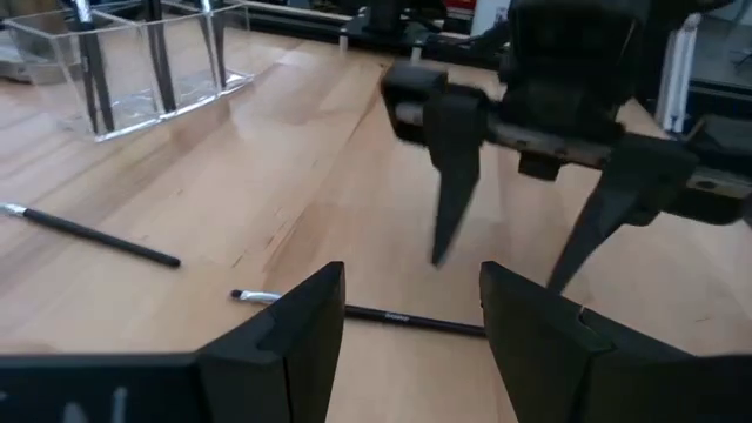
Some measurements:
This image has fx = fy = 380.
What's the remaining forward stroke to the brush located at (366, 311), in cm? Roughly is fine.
About 7 cm along the axis.
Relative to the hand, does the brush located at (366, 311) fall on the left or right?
Left!
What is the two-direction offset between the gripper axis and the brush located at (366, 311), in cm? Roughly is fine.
The gripper should go 2 cm to the left and 6 cm down.
